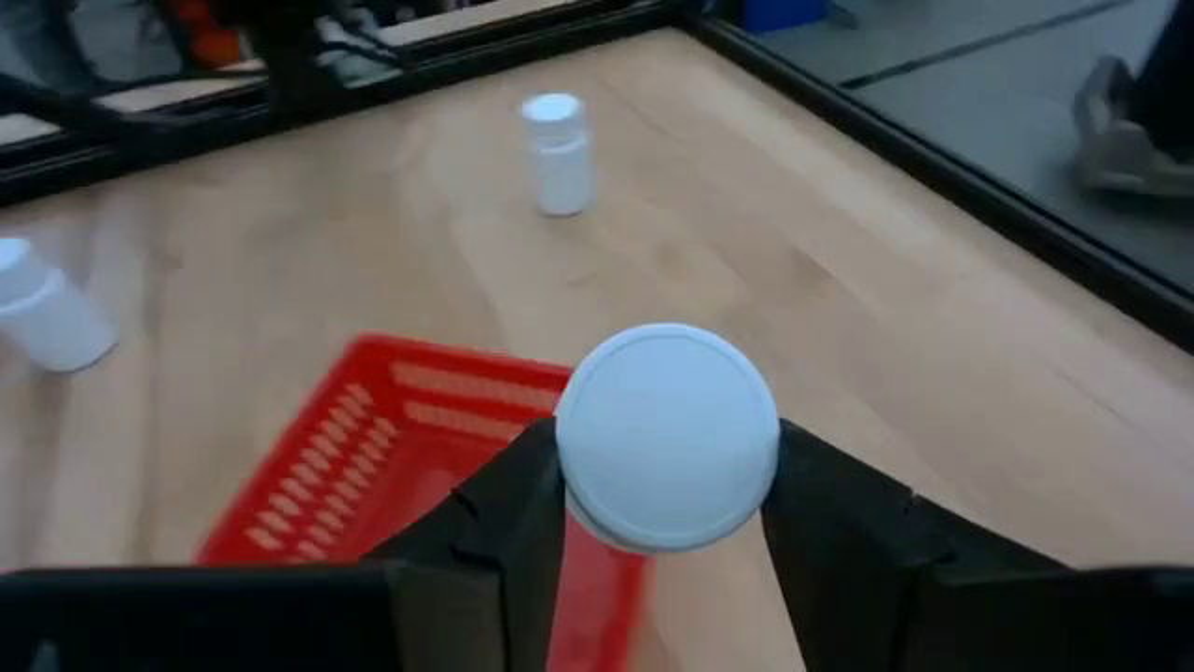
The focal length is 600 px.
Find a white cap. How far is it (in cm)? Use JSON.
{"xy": [665, 411], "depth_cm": 9.4}
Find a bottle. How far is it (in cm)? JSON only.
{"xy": [553, 111], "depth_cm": 37.0}
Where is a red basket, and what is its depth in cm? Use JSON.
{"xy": [420, 407], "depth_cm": 28.5}
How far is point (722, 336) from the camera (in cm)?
32.6
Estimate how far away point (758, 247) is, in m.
0.371
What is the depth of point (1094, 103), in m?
1.647
